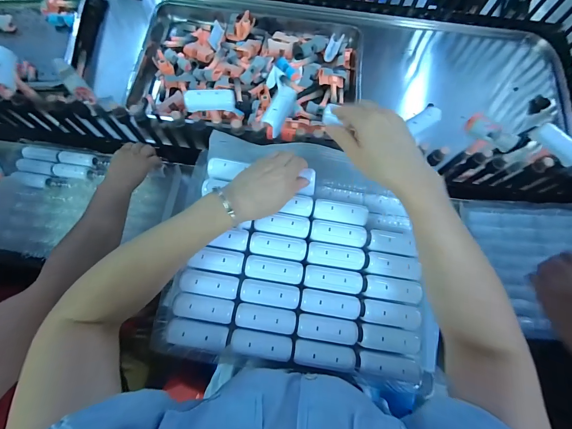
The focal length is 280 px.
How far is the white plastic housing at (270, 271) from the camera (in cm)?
37.4
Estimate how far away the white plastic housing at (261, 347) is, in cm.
34.5
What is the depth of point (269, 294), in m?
0.357
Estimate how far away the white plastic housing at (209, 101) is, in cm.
45.4
